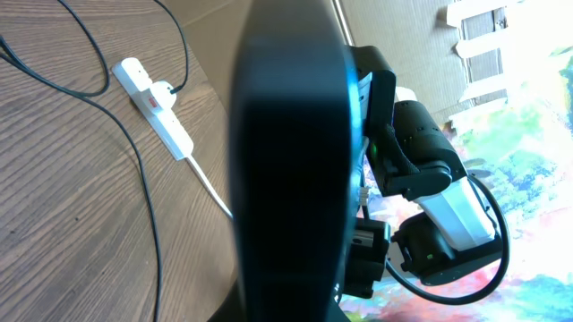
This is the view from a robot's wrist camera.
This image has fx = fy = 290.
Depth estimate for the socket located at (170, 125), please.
~553mm

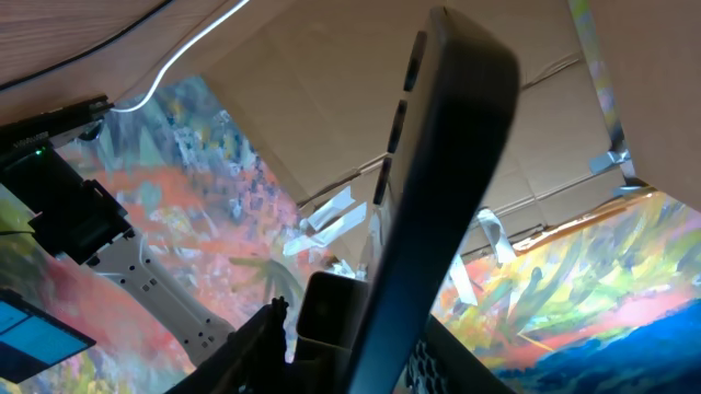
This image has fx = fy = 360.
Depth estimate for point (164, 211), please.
~1123mm

